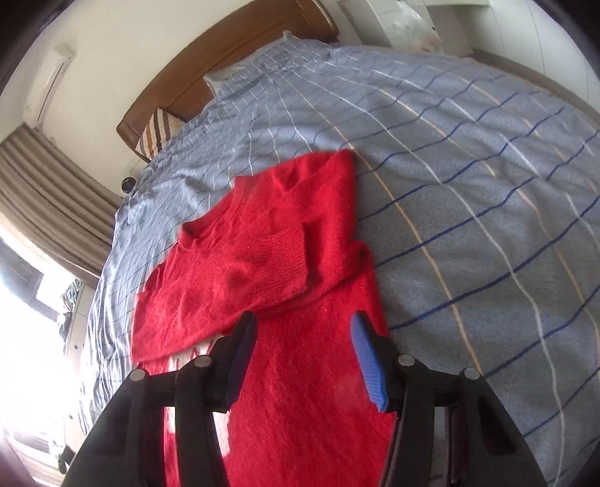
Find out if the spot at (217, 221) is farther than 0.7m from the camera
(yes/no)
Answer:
no
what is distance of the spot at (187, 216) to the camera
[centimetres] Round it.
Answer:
The camera is 41cm from the spot at (187, 216).
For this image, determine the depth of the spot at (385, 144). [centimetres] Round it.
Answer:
Estimated at 21cm.
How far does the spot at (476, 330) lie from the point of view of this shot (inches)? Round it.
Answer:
Its depth is about 4in.
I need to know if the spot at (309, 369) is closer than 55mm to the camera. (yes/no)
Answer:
no
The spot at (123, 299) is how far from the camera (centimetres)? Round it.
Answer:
Somewhere near 43cm.
